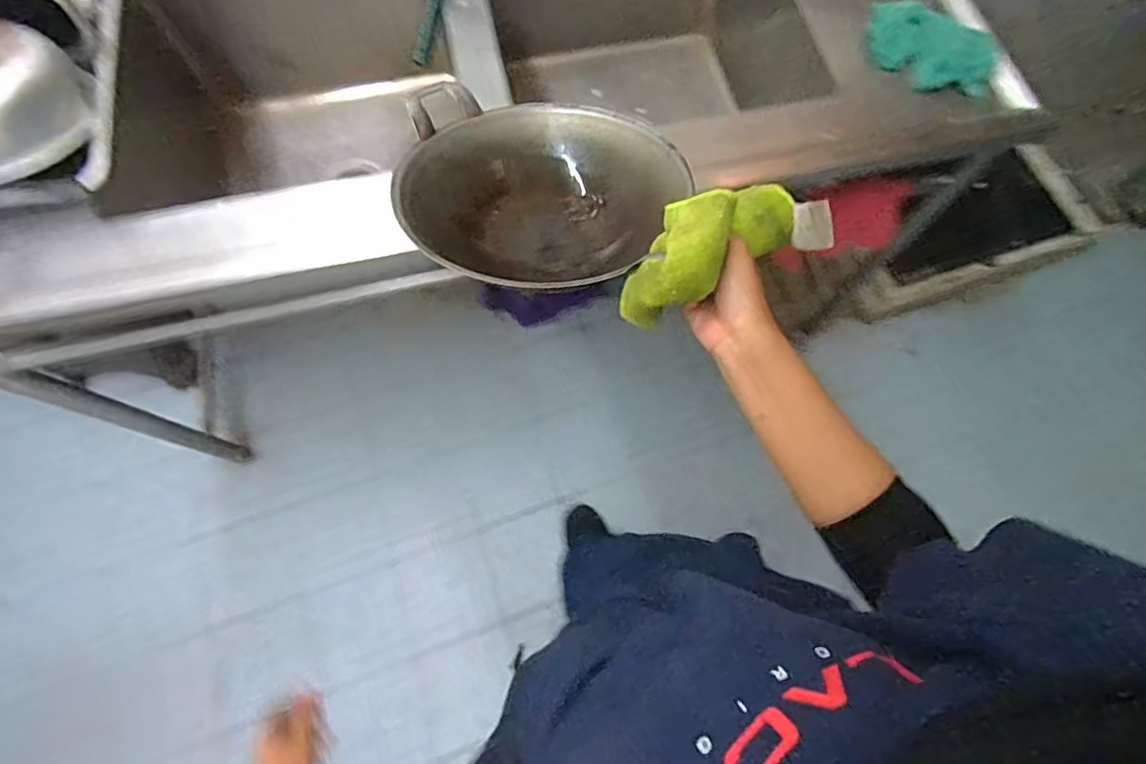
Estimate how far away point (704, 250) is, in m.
0.436
